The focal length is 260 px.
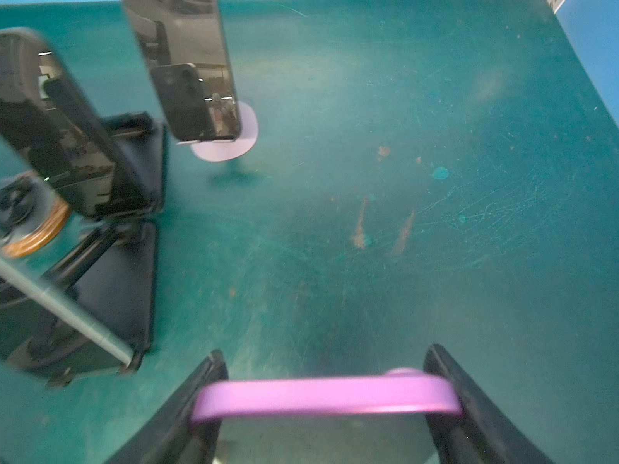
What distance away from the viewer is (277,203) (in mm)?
285

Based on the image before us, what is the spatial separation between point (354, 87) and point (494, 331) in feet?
0.982

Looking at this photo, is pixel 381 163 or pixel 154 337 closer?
pixel 154 337

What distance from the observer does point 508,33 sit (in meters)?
0.349

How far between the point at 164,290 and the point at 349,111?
0.278m

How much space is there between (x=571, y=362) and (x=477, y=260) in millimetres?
107

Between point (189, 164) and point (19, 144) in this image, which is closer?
point (19, 144)

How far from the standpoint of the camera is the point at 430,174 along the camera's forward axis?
0.288 m

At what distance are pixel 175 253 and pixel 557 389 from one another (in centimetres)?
36.9

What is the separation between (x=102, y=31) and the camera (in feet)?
1.219

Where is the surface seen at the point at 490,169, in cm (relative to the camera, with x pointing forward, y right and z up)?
(28.8, 20.8, 6.8)

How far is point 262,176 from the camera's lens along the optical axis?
295mm

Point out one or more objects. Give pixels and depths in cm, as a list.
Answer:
- phone (323, 395): 6.8 cm

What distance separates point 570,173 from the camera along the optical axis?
0.927 feet

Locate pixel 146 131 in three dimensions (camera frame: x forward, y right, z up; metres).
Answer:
(0.310, -0.194, 0.113)

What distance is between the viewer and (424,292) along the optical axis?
252 millimetres

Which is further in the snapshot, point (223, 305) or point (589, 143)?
point (589, 143)

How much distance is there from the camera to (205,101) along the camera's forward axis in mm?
240
